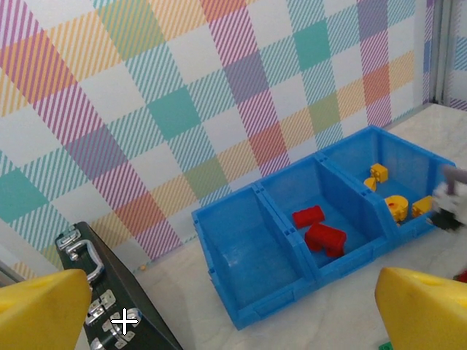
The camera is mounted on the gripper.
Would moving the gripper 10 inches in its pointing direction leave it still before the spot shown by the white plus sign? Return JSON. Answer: {"result": false}
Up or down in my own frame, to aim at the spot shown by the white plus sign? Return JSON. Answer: {"result": "down"}
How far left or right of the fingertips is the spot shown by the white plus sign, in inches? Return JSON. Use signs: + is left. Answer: {"left_in": 5}
